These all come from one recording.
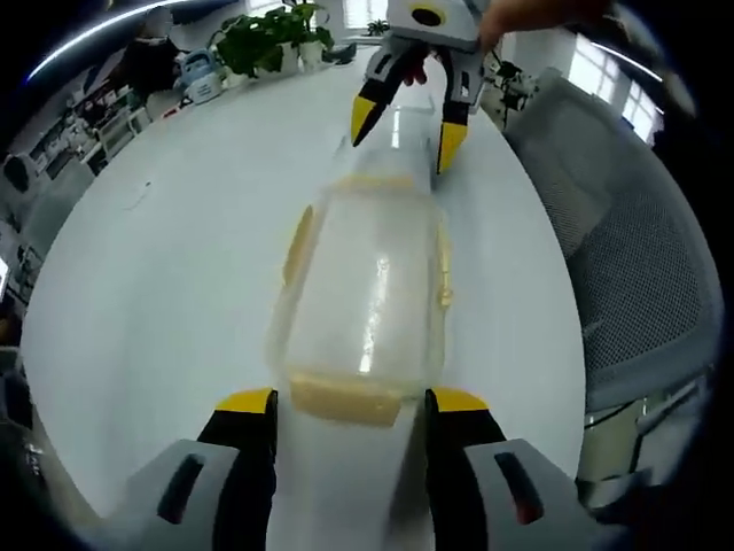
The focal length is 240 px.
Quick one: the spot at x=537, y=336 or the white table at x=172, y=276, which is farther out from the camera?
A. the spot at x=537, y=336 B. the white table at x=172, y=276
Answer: B
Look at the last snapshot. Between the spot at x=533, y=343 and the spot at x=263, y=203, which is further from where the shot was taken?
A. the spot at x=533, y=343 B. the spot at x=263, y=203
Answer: B
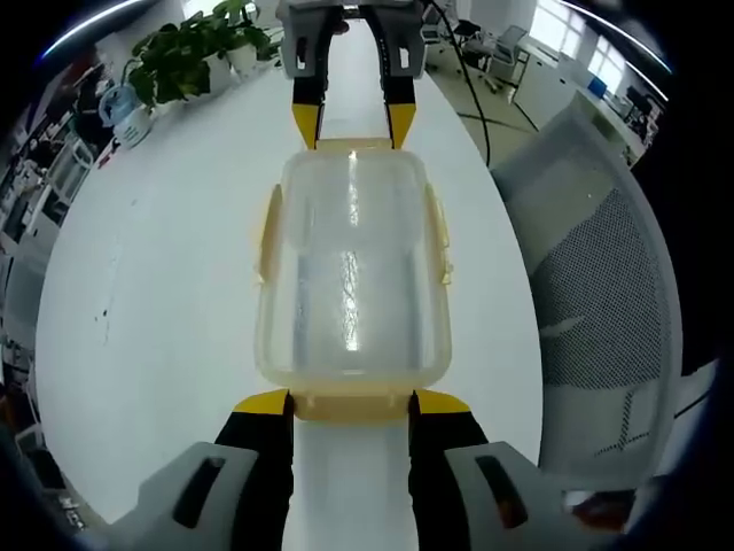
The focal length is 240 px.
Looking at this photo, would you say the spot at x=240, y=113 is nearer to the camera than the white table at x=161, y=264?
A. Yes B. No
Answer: B
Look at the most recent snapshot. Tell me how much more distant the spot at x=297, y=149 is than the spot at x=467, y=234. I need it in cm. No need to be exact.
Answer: 5 cm
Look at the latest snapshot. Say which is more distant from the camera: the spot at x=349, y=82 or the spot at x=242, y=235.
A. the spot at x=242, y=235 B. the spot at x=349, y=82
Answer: B
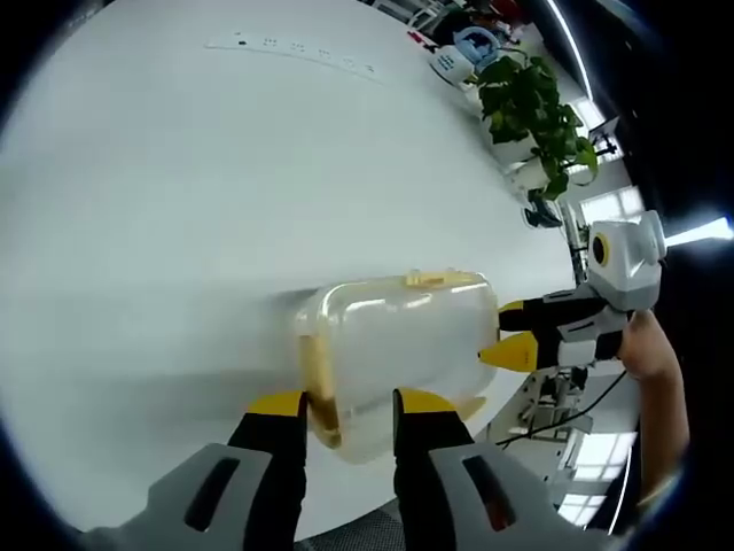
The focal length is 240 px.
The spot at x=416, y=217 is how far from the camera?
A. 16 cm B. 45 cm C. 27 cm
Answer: C
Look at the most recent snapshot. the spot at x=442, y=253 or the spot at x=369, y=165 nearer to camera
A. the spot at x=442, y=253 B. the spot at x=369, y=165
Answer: B
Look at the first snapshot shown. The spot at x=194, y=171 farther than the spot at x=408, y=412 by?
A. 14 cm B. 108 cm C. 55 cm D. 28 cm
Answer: A
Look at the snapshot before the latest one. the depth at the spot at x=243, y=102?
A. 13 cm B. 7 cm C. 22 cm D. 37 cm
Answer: D
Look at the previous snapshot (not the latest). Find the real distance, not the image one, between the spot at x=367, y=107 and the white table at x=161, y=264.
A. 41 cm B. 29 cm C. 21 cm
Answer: A
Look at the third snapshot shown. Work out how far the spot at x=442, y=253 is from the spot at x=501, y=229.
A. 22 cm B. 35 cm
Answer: A
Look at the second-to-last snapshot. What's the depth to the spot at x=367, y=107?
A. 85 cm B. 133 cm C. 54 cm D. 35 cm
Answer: D
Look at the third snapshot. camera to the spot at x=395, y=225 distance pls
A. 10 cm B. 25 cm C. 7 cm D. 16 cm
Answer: B
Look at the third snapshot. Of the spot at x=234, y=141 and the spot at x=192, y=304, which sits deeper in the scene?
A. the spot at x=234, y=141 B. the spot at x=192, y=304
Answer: A
